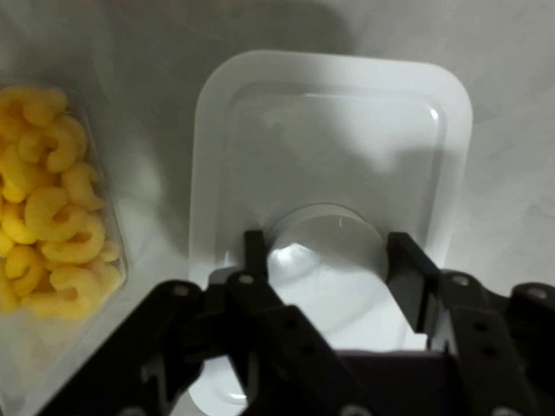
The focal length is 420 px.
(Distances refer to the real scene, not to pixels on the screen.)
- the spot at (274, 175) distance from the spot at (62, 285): 17 cm.
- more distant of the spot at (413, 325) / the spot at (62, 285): The spot at (62, 285).
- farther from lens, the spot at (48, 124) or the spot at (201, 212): The spot at (48, 124).
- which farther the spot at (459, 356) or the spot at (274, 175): The spot at (274, 175).
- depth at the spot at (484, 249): 30 cm.
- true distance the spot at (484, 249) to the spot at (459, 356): 23 cm.
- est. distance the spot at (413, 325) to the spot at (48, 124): 23 cm.
